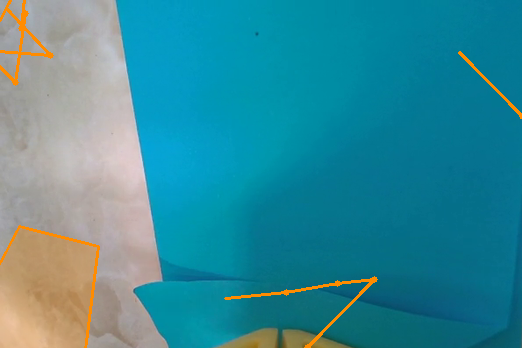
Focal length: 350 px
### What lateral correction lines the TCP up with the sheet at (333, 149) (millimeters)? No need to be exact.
right by 11 millimeters

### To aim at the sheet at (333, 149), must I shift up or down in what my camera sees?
up

